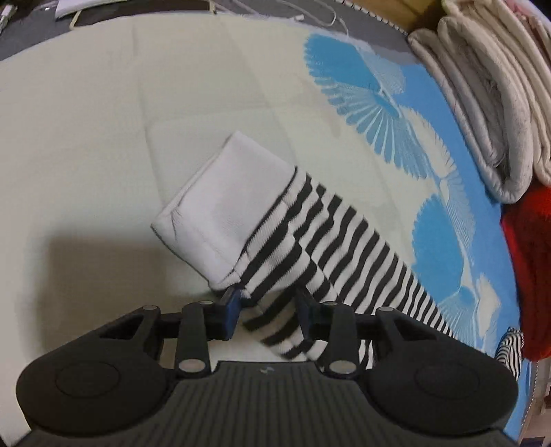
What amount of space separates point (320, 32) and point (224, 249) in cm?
37.1

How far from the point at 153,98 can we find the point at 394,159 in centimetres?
27.4

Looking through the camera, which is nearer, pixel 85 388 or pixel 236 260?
pixel 85 388

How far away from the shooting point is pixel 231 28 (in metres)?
0.236

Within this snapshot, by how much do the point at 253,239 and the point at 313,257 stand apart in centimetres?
5.1

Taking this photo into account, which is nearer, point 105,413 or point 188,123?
point 105,413

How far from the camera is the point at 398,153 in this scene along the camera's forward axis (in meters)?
0.293

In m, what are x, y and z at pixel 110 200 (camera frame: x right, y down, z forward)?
(-0.107, -0.019, 0.149)

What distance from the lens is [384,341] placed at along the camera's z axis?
0.249 feet

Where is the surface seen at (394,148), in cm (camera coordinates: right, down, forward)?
(16.1, -10.5, 29.1)

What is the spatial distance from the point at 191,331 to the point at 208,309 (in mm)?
22

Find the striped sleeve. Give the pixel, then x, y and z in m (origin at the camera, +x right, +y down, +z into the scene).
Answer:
(310,241), at (0.032, 0.009, 0.197)

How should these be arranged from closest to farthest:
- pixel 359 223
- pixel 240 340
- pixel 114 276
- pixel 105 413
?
pixel 105 413, pixel 114 276, pixel 240 340, pixel 359 223

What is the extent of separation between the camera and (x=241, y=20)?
247 millimetres

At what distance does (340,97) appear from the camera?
27.1 cm

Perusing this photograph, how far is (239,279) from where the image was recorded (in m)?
0.165

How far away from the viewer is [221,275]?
0.530 ft

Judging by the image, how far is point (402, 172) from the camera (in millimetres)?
285
